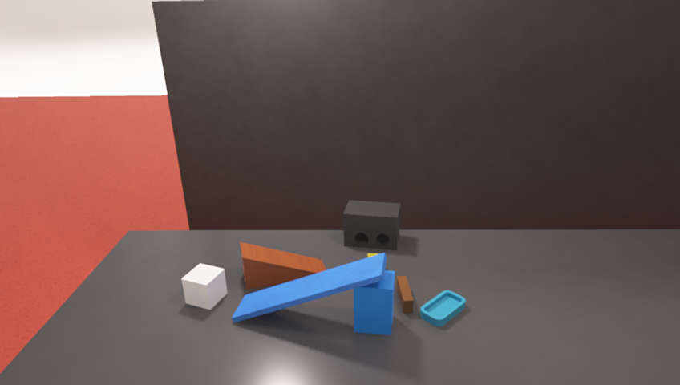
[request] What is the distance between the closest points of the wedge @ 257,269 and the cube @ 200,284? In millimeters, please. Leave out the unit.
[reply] 32
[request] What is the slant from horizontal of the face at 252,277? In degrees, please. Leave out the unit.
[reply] 90
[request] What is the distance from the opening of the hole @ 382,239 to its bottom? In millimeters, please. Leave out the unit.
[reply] 18
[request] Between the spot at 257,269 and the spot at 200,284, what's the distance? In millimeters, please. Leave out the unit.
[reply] 99
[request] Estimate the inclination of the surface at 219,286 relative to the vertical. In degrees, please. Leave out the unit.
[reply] 0
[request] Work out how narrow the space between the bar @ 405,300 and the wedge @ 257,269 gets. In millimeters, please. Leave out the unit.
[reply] 124
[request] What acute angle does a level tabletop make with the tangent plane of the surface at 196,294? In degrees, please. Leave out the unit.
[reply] 90
